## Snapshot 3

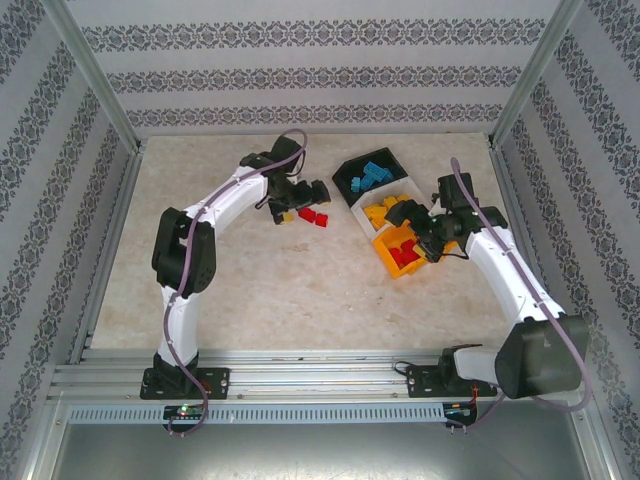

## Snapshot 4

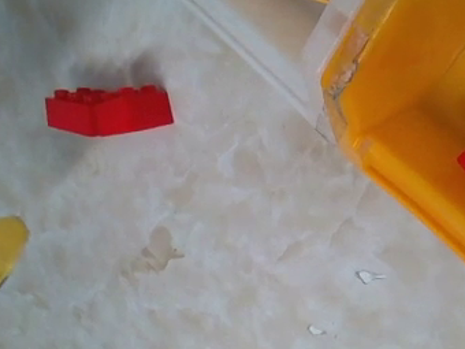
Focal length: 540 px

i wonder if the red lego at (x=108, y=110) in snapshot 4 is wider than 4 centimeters Nope
